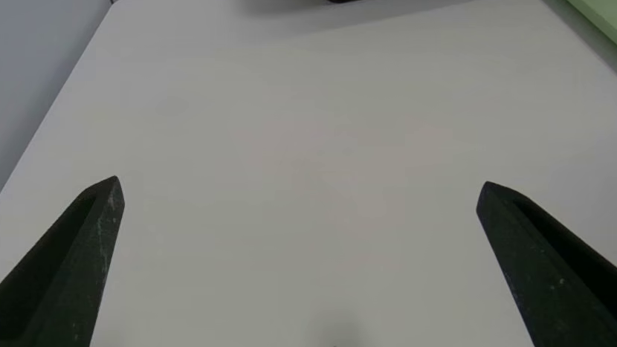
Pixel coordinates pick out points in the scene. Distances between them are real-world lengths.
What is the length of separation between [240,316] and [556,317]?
6.10 inches

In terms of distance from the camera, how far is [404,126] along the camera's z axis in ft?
1.01

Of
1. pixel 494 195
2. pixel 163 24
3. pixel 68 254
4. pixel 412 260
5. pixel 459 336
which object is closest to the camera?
pixel 68 254

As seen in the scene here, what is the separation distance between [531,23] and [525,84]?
0.08 m

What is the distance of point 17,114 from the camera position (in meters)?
0.38

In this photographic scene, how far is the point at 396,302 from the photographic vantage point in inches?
8.45

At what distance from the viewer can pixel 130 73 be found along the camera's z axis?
43.4 cm

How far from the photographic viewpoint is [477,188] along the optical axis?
260 millimetres

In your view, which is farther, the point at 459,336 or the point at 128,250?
the point at 128,250

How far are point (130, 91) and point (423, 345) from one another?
32.3cm

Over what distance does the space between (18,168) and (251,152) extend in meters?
0.19

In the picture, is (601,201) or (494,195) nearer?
(494,195)

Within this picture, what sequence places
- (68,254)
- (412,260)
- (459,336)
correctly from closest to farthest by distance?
1. (68,254)
2. (459,336)
3. (412,260)

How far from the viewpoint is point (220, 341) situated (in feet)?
0.69

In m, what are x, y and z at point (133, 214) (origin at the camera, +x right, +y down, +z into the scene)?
(-0.108, 0.025, 0.286)

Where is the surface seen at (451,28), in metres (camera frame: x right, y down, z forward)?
(0.109, -0.111, 0.390)

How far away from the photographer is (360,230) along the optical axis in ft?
0.82

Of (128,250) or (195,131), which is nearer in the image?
(128,250)

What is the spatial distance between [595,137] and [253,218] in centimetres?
19.0

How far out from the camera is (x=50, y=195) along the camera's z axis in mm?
314

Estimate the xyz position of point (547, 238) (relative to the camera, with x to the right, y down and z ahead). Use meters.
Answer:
(0.049, 0.014, 0.104)

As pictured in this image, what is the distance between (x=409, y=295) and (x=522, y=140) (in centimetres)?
12.3

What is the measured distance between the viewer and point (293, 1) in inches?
19.18
